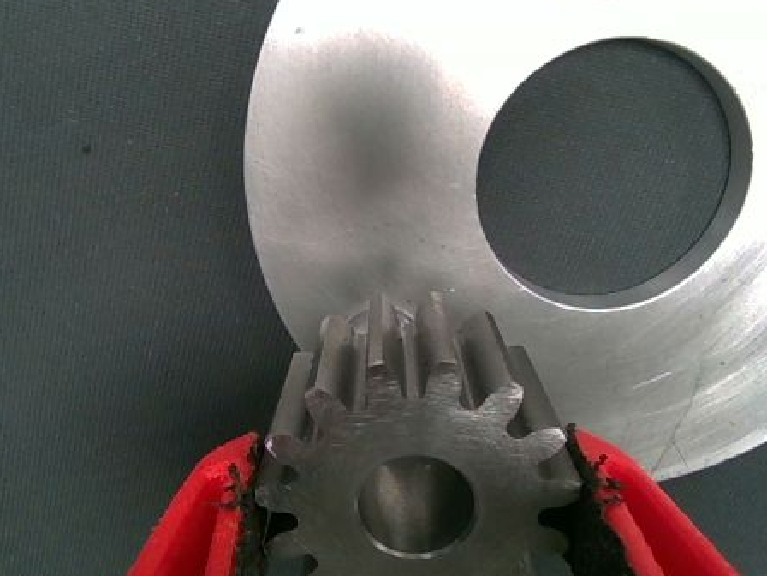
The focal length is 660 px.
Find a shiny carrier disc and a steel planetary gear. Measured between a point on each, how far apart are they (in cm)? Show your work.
Shiny carrier disc: at (363, 134), depth ≈ 12.1 cm
Steel planetary gear: at (389, 561), depth ≈ 8.7 cm
Gap in the image plane ≈ 6.5 cm
Depth gap = 12.1 − 8.7 = 3.4 cm
Straight-line distance = √(gap in the image plane² + depth gap²) = √(6.5² + 3.4²) = 7.3 cm
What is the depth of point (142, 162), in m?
0.13
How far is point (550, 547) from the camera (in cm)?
8.6
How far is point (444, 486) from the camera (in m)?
0.09
